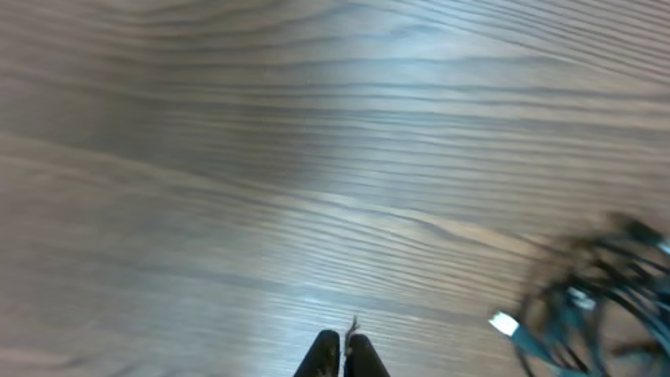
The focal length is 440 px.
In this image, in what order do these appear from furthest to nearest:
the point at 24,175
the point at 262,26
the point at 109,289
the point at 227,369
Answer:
1. the point at 227,369
2. the point at 109,289
3. the point at 24,175
4. the point at 262,26

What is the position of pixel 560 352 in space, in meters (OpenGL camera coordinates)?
(0.184, -0.133, -0.344)

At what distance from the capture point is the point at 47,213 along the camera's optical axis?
0.29 metres

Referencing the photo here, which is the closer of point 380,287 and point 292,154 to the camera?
point 292,154

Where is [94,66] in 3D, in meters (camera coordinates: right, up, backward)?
(-0.144, 0.073, -0.268)

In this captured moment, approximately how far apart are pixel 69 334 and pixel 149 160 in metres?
0.15

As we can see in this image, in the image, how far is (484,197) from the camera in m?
0.30

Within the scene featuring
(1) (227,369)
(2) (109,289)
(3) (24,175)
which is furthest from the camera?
(1) (227,369)

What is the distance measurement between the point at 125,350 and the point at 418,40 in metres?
0.31

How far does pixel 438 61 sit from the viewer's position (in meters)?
0.27

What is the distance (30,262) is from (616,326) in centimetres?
44.4

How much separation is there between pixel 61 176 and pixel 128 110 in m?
0.07

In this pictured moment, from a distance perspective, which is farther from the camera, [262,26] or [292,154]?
[292,154]

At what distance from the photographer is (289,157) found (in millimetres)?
289

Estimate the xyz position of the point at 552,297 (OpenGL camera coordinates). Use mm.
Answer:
(169, -84, -329)

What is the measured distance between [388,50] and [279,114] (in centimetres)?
7.9

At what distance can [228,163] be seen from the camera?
28.8cm

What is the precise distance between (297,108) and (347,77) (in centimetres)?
3.7

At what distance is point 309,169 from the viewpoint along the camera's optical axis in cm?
29.2

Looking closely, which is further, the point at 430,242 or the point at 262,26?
the point at 430,242

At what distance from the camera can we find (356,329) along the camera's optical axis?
33.1cm

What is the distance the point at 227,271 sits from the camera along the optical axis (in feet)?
1.02

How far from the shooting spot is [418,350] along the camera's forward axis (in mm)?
339
